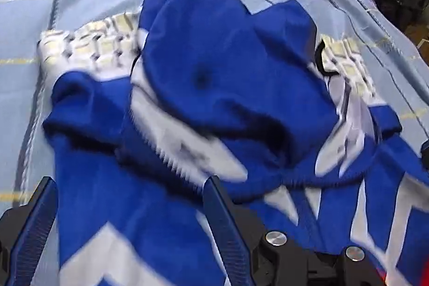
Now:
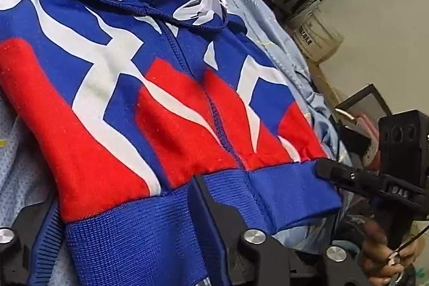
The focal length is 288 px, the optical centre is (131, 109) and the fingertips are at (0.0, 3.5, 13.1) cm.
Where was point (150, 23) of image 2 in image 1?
[283, 207]
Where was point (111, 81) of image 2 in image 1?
out of view
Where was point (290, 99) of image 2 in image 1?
out of view
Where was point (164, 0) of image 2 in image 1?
[301, 157]
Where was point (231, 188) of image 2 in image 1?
out of view
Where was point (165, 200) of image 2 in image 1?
out of view
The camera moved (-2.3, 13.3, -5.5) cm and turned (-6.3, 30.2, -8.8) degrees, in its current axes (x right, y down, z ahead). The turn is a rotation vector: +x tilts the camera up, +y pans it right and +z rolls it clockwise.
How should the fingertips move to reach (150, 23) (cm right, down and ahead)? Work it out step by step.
Same point in image 1: (283, 207)
Lens distortion: too large to triangulate
Estimated depth ≈ 25.6 cm
Right of the camera ≈ 1.7 cm
Down from the camera ≈ -7.9 cm
Offset = (right, down, depth) - fingertips = (1.7, -7.9, 25.6) - (0.0, 3.5, 13.1) = (1.7, -11.4, 12.5) cm
If I closed now, would that point be between the fingertips? no
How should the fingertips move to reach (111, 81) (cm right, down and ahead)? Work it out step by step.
Same point in image 1: out of view, so can't triangulate
Estimated depth ≈ 16.7 cm
Right of the camera = (x - centre x) · depth / focal length = (111 - 131) · 16.7 / 288 = -1.2 cm
Down from the camera = (y - centre y) · depth / focal length = (81 - 109) · 16.7 / 288 = -1.6 cm
Offset = (right, down, depth) - fingertips = (-1.2, -1.6, 16.7) - (0.0, 3.5, 13.1) = (-1.2, -5.1, 3.6) cm
If I closed now, would that point be between the fingertips? no
